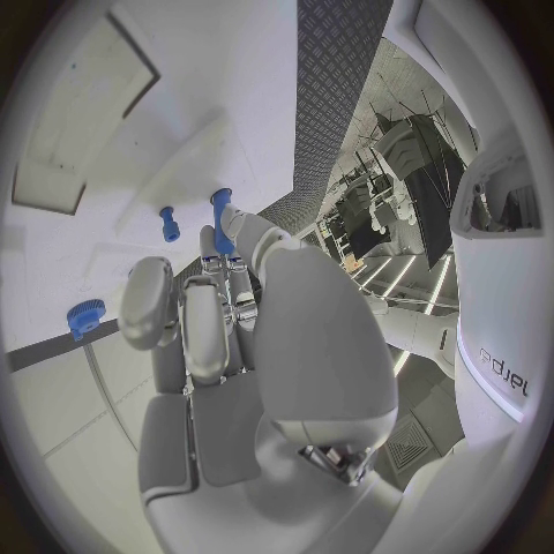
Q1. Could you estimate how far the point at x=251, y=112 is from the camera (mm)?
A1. ~74 mm

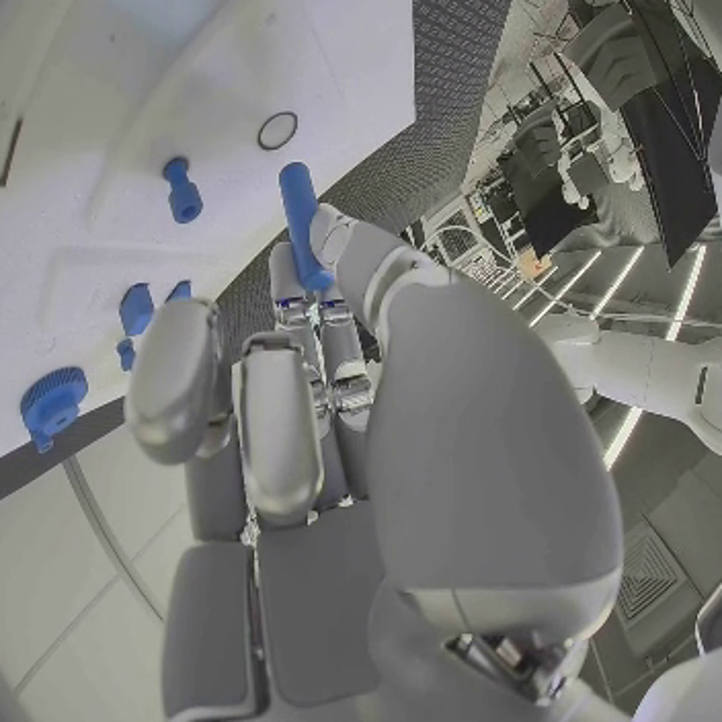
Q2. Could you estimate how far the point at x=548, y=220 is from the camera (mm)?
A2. ~2536 mm

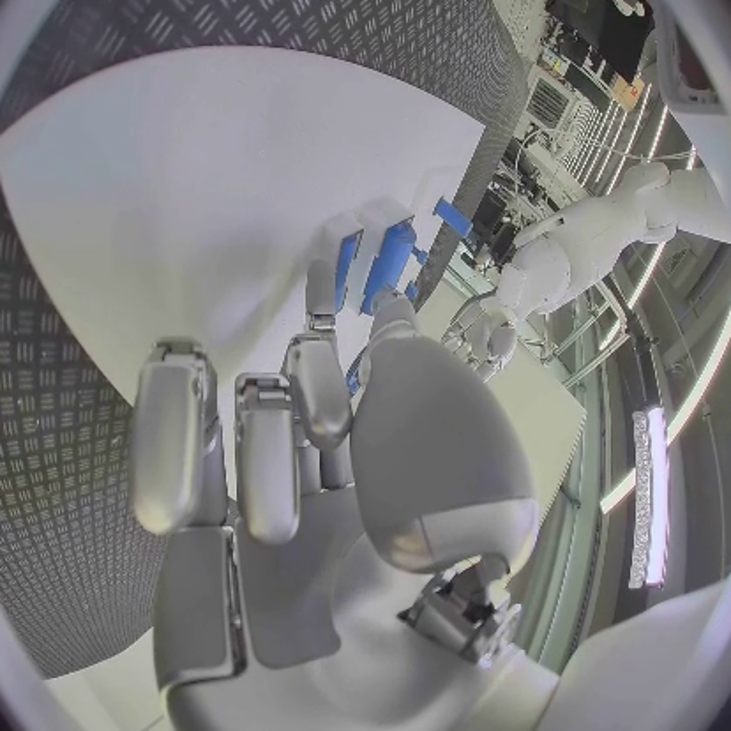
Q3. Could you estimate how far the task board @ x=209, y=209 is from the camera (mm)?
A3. ~60 mm

